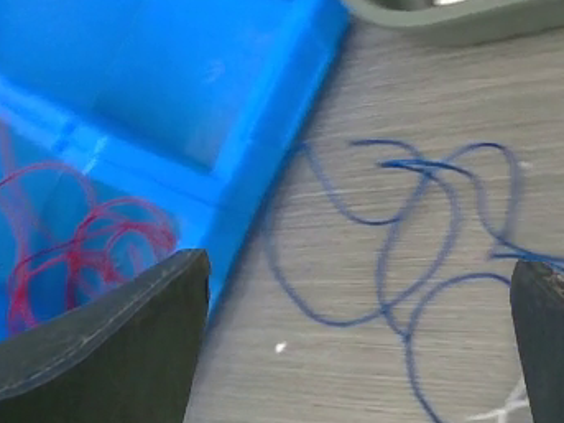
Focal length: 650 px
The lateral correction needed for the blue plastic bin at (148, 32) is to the left.
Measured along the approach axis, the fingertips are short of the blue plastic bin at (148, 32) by 336 millimeters.
